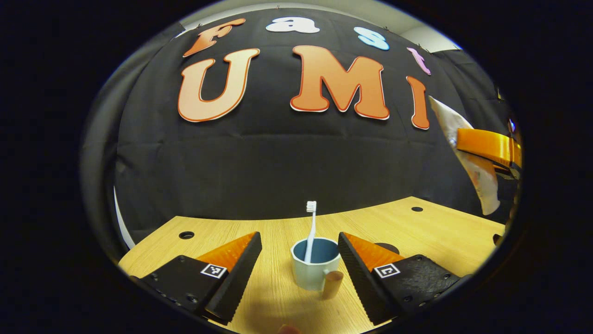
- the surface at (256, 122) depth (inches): 16.1
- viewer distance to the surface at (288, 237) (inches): 15.4
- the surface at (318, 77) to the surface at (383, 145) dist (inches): 14.7
